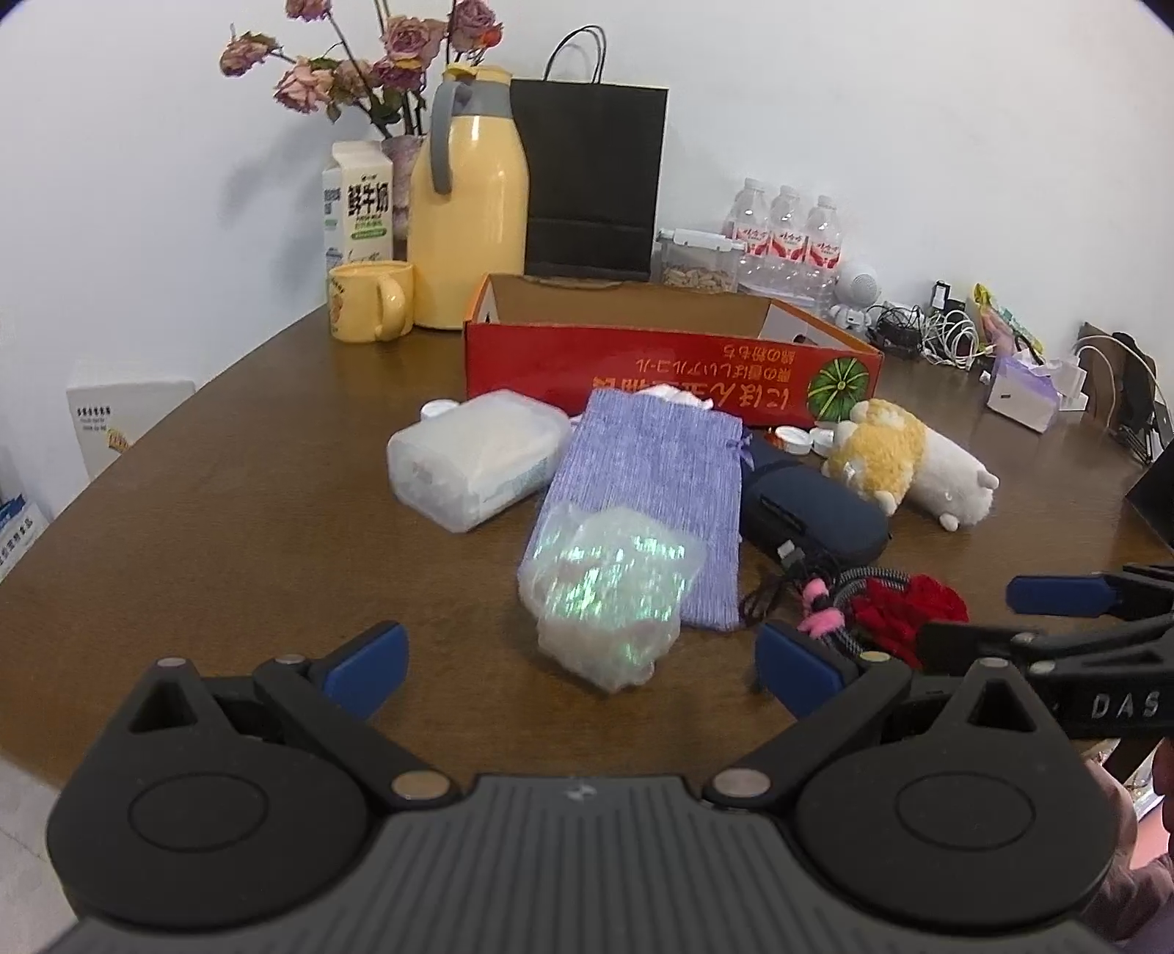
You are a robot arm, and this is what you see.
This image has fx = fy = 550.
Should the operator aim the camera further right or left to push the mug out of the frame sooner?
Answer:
right
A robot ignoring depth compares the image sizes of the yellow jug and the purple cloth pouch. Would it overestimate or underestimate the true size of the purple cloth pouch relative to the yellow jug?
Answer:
overestimate
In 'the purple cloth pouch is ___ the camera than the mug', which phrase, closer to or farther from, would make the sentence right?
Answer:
closer to
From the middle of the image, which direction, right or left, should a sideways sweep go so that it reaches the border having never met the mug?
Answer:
right
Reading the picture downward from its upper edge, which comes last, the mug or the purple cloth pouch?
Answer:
the purple cloth pouch
